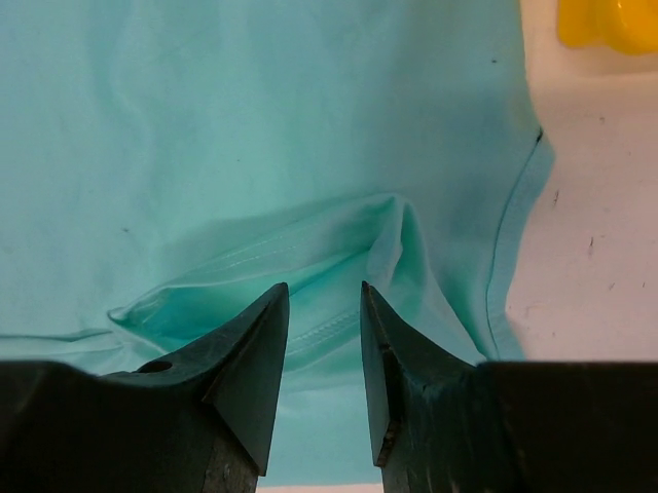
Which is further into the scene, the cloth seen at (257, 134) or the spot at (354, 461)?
the spot at (354, 461)
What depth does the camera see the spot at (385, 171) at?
209mm
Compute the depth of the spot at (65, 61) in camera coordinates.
191mm
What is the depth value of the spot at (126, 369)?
224mm
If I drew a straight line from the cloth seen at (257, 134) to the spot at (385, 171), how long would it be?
67mm
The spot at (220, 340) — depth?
92mm
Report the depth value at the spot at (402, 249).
213mm
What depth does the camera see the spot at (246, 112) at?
200mm
